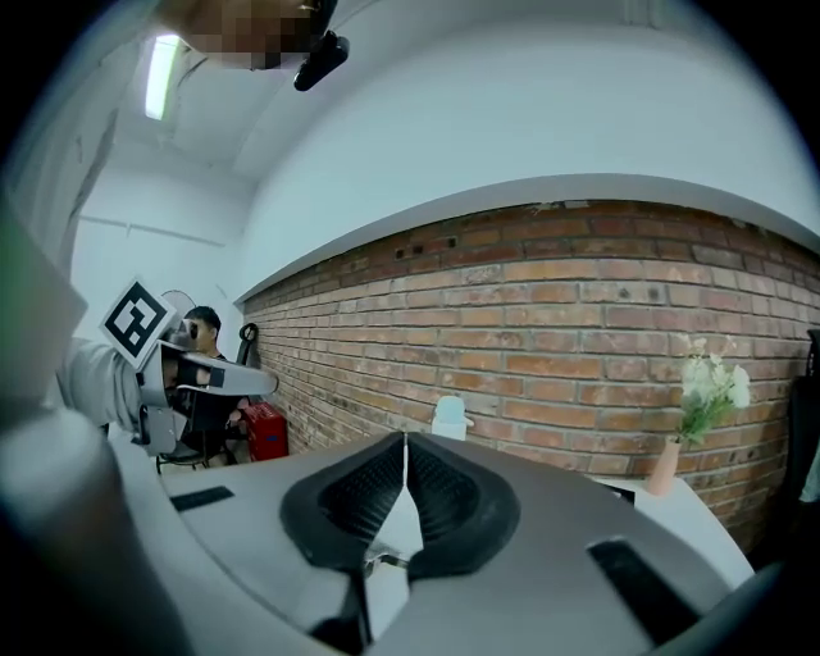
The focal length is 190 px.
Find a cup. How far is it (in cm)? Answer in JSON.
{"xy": [450, 418], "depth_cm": 41.5}
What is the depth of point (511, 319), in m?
0.452
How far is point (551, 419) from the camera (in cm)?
37.4
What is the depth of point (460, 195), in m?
0.409
